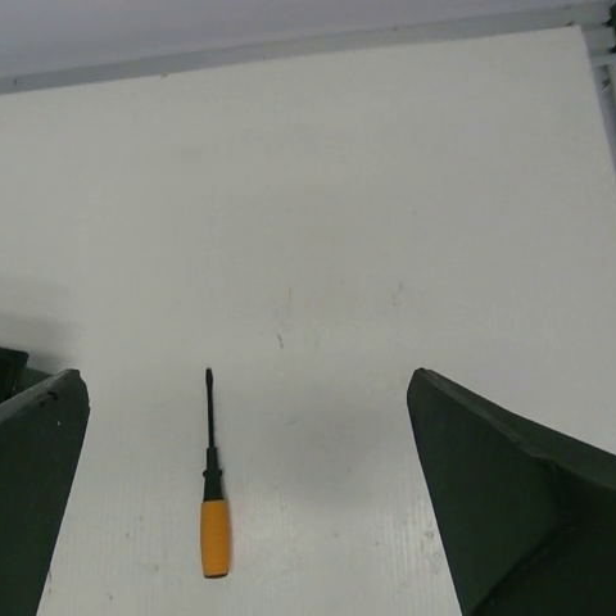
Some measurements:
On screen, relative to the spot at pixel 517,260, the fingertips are lower.
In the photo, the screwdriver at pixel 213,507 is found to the left of the gripper.
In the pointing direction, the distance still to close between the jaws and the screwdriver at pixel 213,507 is 7.1 cm.
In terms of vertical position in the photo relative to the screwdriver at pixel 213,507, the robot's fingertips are further up.
